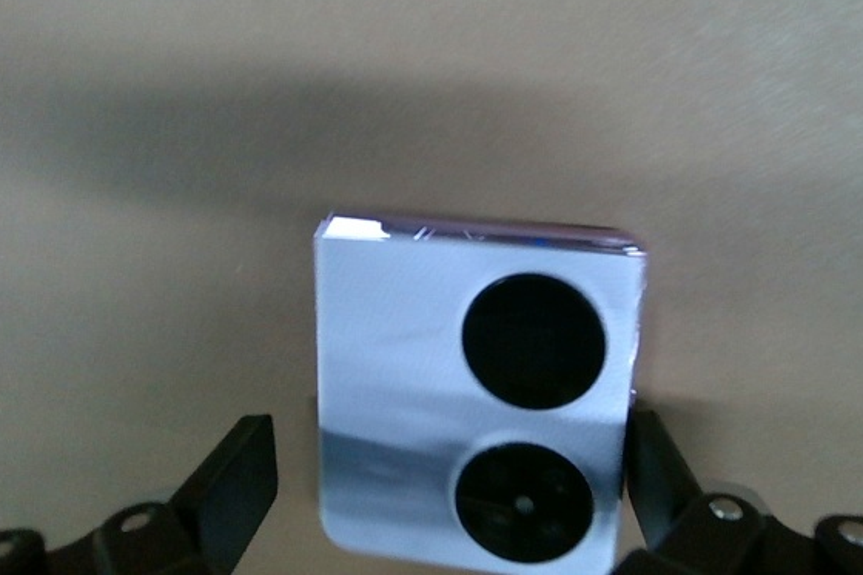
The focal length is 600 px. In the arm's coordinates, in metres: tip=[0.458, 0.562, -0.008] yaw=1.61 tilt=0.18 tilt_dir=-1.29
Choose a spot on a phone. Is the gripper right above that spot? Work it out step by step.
Phone: at (480, 390)
Where the gripper would land: (451, 424)
Offset right in the image ≈ 0.013 m
Offset up in the image ≈ 0.023 m
Image right, in the arm's axes = (cos(yaw), sin(yaw)) = (cos(1.61), sin(1.61)) = (-0.039, 0.999)
Image up, in the arm's axes = (-sin(yaw), cos(yaw)) = (-0.999, -0.039)
Move = offset right × image right + offset up × image up = 0.013 × (-0.039, 0.999) + 0.023 × (-0.999, -0.039) = (-0.023, 0.012) m
Target = tip + move = (0.458, 0.562) + (-0.023, 0.012) = (0.435, 0.574) m
Distance to move = √((-0.023)² + 0.012²) = 0.026 m
Lined up (within 0.02 m)? 0.026 ≥ 0.02, so no
